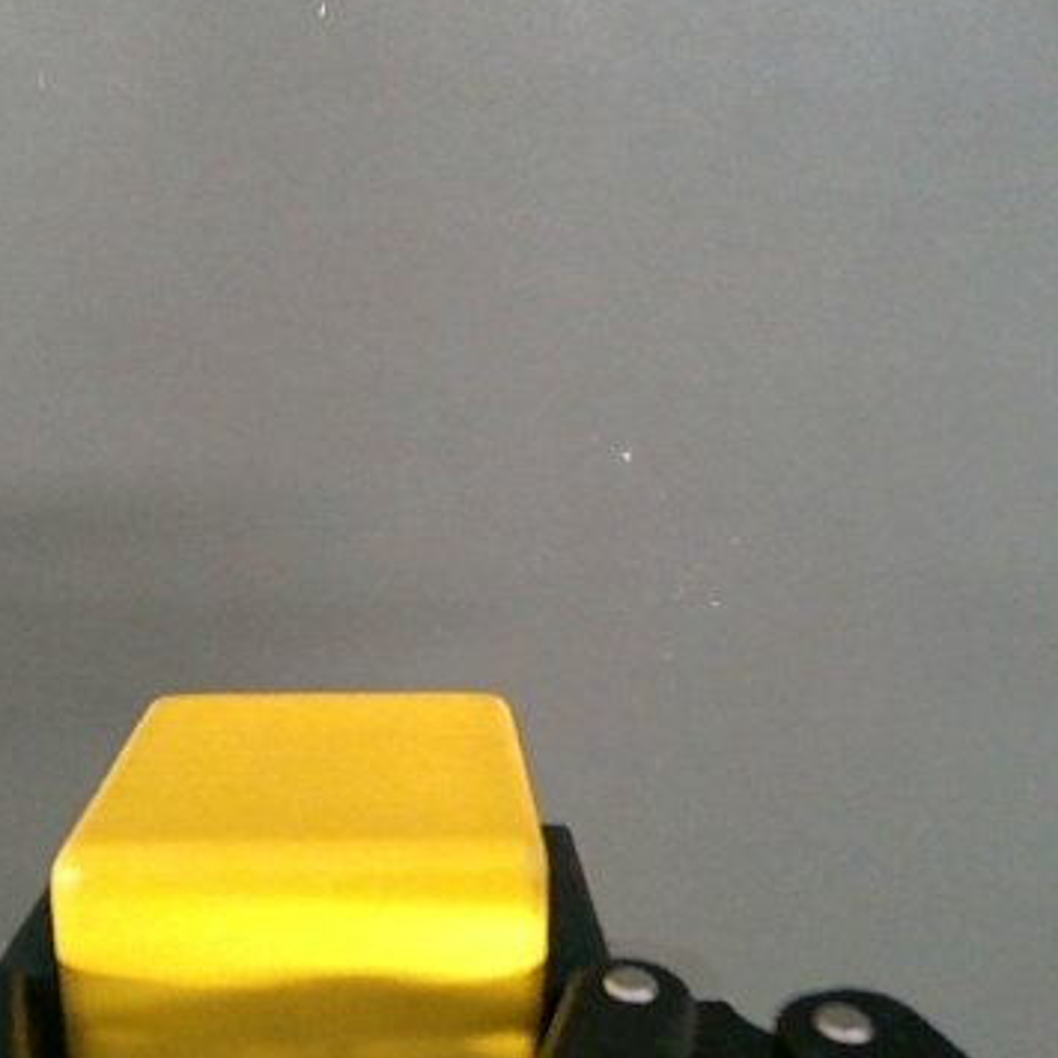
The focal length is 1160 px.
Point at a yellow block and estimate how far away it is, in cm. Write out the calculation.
Position in the image: (299, 883)
Endpoints: (58, 949), (543, 949)
Apparent size = 543 − 58 = 485 px
True size ≈ 4.6 cm
Distance from the camera = focal length × true size / apparent size = 1160 × 4.6 / 485 = 11.0 cm
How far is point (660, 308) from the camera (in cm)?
51.1
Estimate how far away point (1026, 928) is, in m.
0.599
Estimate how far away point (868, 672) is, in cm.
55.9
